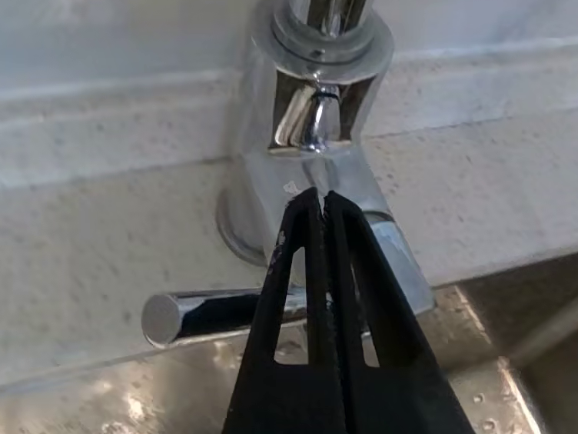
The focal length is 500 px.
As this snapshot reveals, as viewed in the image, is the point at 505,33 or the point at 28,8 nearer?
the point at 28,8

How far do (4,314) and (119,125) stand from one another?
10.7 cm

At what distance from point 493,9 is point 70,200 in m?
0.250

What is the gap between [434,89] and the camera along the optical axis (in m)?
0.310

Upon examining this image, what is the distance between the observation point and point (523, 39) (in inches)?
11.84

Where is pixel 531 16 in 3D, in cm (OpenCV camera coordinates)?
(13.7, -11.3, 28.8)

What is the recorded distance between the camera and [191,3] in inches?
8.90

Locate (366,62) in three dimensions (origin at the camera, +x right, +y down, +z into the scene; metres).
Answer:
(0.025, -0.050, 0.164)

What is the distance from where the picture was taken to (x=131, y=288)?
0.790 ft

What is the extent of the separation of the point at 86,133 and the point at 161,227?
0.203ft

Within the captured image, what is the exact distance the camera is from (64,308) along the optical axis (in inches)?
9.03

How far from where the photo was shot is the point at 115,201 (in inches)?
10.37

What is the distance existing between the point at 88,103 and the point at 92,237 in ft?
0.220

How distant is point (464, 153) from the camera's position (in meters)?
0.336

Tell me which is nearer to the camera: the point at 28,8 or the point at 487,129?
the point at 28,8

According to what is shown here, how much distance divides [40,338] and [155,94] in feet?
0.426

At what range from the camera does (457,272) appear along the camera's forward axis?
0.292 meters

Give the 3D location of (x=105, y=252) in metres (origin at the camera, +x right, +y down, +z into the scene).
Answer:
(-0.093, 0.018, 0.248)

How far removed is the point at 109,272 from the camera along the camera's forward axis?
243mm

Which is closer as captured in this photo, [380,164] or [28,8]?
[28,8]
